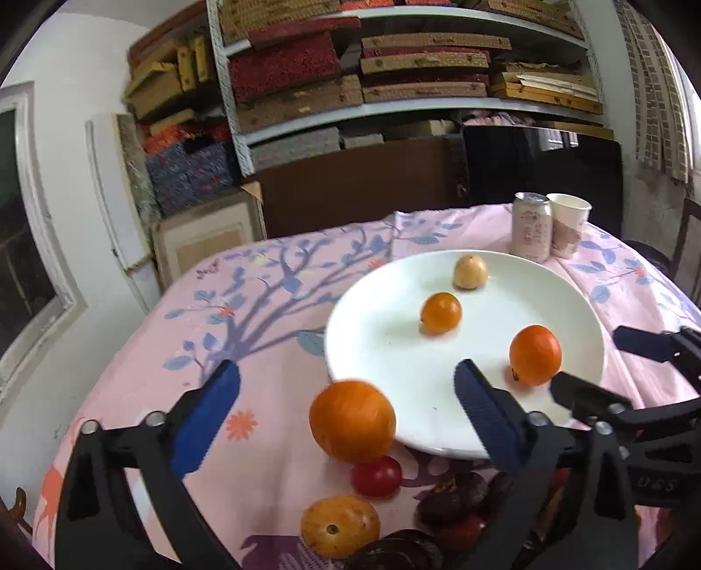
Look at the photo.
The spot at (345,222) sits 111.3 centimeters from the camera.
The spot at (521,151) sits 81.1 centimeters from the camera.
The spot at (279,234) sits 114.8 centimeters from the camera.
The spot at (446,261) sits 31.5 centimeters from the camera.
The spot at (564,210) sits 26.9 centimeters from the camera.
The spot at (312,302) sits 34.5 centimeters from the camera.
